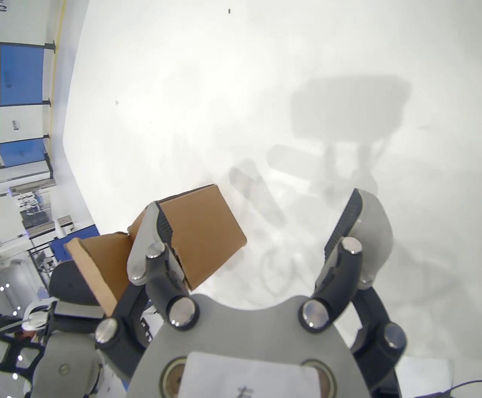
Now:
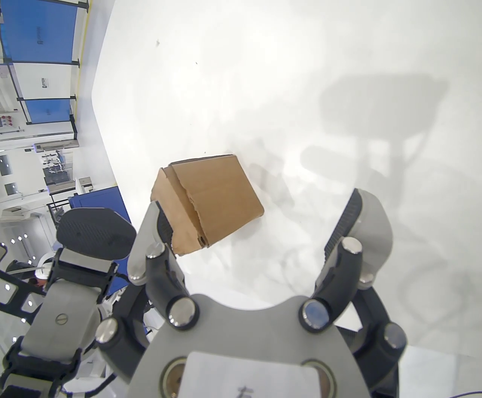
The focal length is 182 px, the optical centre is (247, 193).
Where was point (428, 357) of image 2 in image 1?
hidden
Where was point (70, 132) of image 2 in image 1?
[46, 171]
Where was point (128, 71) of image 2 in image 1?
[93, 122]
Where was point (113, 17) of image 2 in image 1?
[74, 74]
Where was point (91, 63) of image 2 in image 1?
[62, 101]
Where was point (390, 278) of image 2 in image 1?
hidden
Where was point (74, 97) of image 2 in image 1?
[48, 136]
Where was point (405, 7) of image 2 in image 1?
[290, 80]
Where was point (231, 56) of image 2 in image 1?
[176, 116]
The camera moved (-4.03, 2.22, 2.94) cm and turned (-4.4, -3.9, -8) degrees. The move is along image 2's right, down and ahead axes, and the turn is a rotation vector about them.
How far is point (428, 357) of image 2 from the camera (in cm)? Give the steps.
Same point in image 1: hidden, so can't triangulate
Depth: about 13.8 cm
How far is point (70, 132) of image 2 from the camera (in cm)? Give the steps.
Same point in image 1: (46, 171)
Lens distortion: too large to triangulate
Depth: about 425.0 cm
